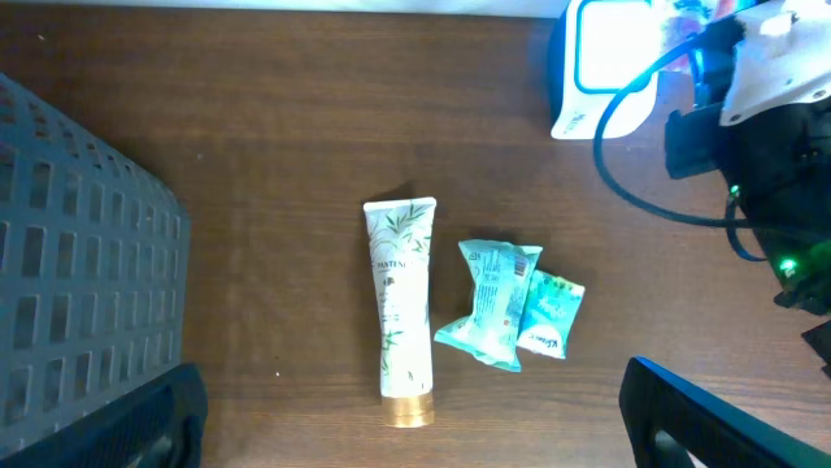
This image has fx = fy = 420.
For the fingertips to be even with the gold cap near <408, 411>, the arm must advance 19.8 cm.
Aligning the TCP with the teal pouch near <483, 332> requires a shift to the right.
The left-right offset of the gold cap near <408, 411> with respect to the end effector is 0.7 cm to the left.
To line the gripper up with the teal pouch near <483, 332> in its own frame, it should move 6.1 cm to the right and 17.6 cm down.
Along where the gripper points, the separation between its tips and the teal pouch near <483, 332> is 23.5 cm.
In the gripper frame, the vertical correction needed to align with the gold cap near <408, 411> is 23.6 cm down.
